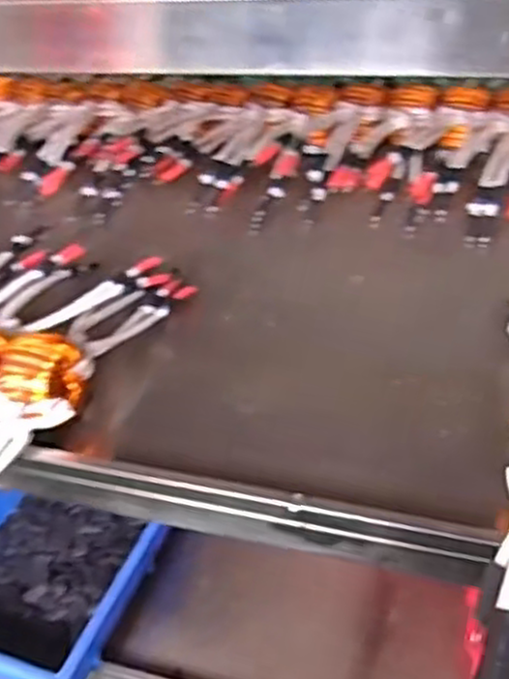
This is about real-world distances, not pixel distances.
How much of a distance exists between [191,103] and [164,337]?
0.472 m

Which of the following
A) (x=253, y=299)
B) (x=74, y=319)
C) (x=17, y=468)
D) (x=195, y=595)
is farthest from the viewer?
(x=195, y=595)

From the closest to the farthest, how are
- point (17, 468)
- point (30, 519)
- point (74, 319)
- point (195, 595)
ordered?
point (17, 468)
point (74, 319)
point (195, 595)
point (30, 519)

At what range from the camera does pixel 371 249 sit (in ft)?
2.958

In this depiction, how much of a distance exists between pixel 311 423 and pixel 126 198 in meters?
0.470

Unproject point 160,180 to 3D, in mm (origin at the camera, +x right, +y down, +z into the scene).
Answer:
(-133, -222, 1031)

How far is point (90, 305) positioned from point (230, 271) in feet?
0.670

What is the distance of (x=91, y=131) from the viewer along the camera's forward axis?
1131 millimetres

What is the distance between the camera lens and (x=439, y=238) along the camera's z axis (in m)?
0.897

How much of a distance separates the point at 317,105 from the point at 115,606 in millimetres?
771

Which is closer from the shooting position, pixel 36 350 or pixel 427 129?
pixel 36 350

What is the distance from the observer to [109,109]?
118.3cm

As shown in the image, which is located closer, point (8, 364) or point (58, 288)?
point (8, 364)

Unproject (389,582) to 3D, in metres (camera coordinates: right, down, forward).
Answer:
(0.180, 0.325, 0.966)

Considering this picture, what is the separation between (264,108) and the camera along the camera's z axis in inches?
43.95

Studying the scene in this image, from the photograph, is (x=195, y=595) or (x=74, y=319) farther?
(x=195, y=595)

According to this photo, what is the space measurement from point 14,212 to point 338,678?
788 millimetres

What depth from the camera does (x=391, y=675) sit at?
2.928 feet

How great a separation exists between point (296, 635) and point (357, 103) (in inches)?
29.56

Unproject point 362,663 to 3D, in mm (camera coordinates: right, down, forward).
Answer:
(135, 408, 906)

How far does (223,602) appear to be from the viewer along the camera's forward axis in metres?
0.956

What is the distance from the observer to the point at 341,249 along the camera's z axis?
0.913 metres

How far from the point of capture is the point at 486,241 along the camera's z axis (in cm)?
89.3
